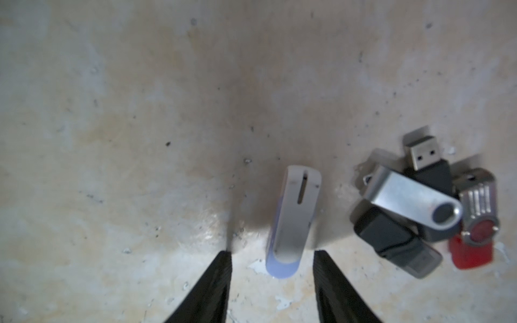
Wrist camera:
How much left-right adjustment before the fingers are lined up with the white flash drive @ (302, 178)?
The left/right displacement of the white flash drive @ (302, 178) relative to the tool tip is 0.018 m right.
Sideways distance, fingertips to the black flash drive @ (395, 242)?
For the fingers to line up with the black flash drive @ (395, 242), the hand should shift 0.069 m right.
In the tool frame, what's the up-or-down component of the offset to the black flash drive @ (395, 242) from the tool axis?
In the eye-in-hand camera, the up/down gap between the gripper's aim and the black flash drive @ (395, 242) is 0.008 m up.
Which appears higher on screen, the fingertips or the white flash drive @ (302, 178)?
In the picture, the white flash drive @ (302, 178) appears higher than the fingertips.
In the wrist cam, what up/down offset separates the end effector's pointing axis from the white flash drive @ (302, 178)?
The vertical component of the white flash drive @ (302, 178)'s offset from the gripper axis, in the wrist image, is 0.041 m up.
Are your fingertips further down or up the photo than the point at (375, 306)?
In the photo, the fingertips appear further up.
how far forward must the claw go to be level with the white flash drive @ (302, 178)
Along the tool axis, the white flash drive @ (302, 178) sits beyond the tool tip by 0.012 m.
